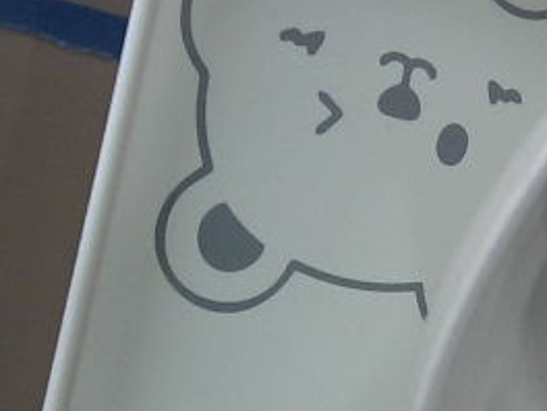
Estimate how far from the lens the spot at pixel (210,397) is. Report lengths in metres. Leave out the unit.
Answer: 0.23
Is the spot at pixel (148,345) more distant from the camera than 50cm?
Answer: No
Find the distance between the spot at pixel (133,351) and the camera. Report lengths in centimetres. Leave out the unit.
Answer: 23
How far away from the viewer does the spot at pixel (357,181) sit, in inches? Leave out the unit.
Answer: 9
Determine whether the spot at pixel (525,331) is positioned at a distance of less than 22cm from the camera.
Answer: Yes
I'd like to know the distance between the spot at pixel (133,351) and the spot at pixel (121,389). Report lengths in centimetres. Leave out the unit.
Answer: 1
